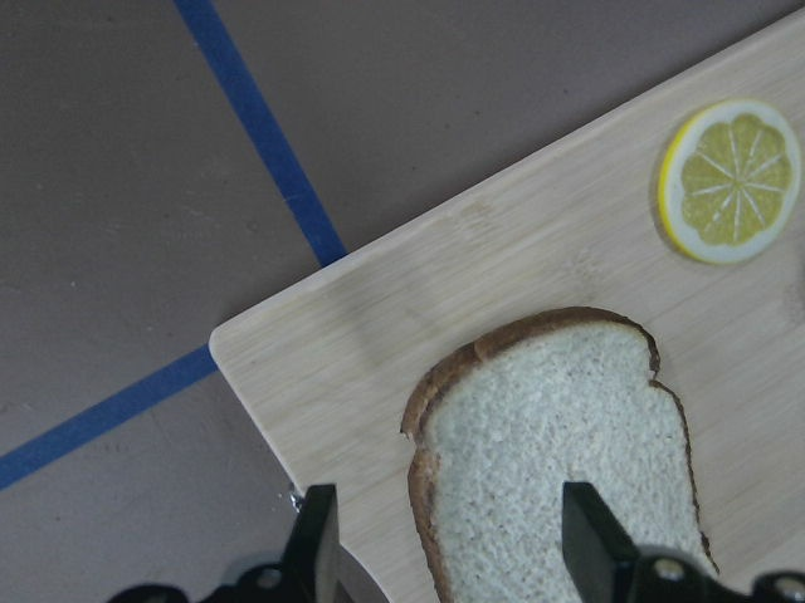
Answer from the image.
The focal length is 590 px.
| L/R of the bread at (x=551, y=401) w.r.t. gripper | right |
